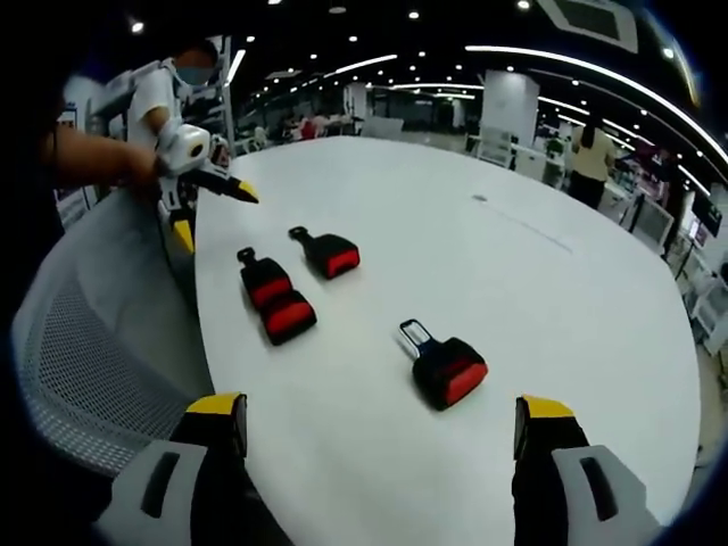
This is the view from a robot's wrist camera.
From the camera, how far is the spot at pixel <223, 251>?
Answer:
~360 millimeters
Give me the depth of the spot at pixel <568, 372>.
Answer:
~185 millimeters
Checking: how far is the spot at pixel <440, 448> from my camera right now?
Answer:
~148 millimeters
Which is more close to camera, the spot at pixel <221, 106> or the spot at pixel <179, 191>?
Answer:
the spot at pixel <179, 191>
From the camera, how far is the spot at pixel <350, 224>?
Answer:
~418 millimeters
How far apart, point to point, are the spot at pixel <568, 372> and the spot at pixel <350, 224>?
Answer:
~396 millimeters
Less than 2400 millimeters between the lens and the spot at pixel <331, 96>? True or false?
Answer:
false
